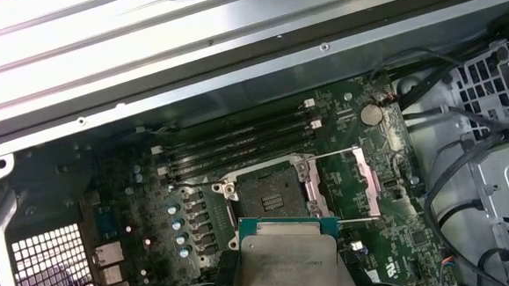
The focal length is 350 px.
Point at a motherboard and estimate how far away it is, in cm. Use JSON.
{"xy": [257, 157], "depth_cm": 33.2}
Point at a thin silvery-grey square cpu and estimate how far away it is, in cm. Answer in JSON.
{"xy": [288, 272], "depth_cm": 15.4}
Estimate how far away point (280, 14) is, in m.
0.368
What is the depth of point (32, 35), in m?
0.370
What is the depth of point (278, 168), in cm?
33.0
